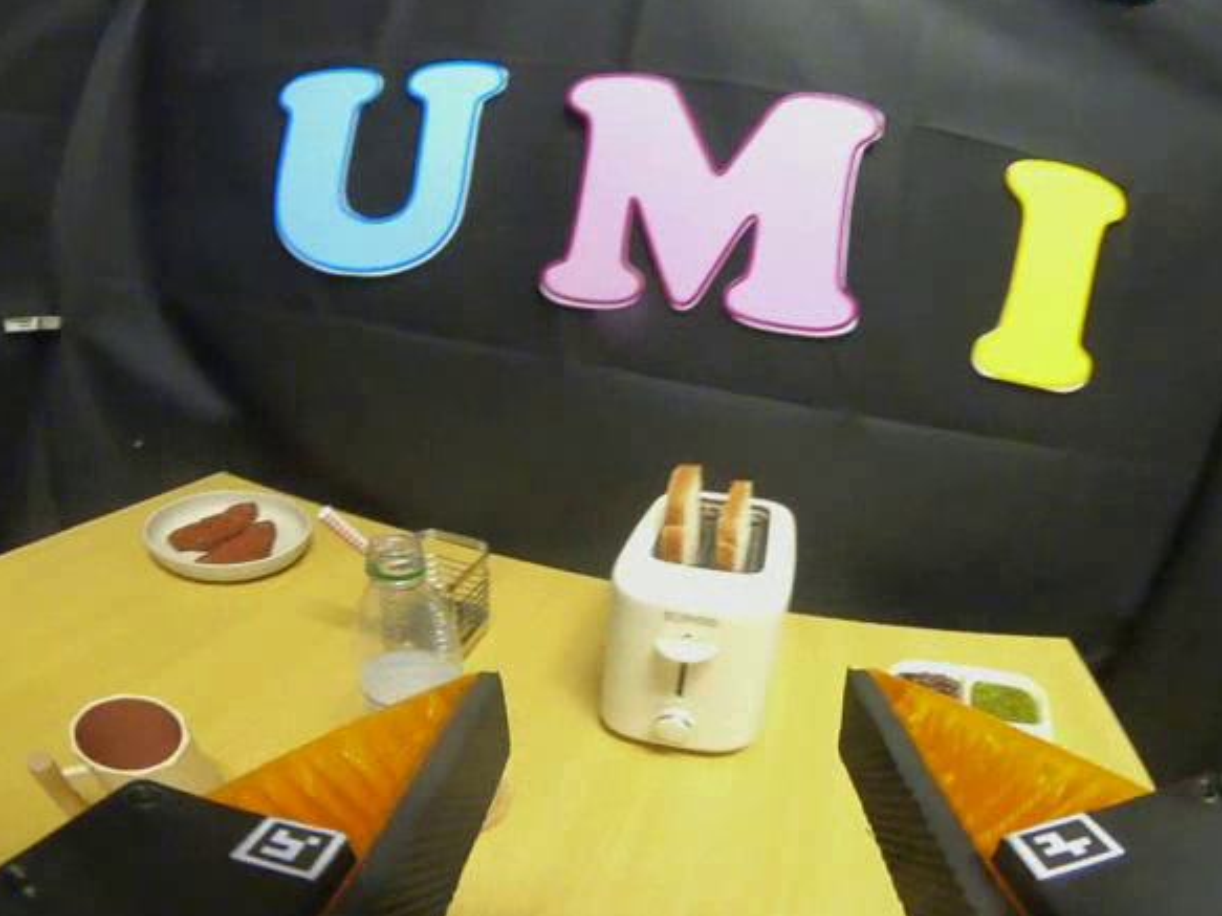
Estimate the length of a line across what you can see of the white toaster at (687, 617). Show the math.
Physical size ≈ 11.2 cm
Edge pixels: (613, 605), (780, 633)
Apparent size = √((780 - 613)² + (633 - 605)²) = 169 px
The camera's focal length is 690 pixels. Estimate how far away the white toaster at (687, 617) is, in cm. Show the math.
Distance from the camera = focal length · physical size / apparent size = 690 · 11.2 / 169 = 45.7 cm
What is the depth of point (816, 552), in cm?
78.7
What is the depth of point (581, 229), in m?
0.747
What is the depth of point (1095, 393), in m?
0.704
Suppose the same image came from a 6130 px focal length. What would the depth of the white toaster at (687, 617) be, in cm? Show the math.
Distance from the camera = focal length · physical size / apparent size = 6130 · 11.2 / 169 = 406.2 cm
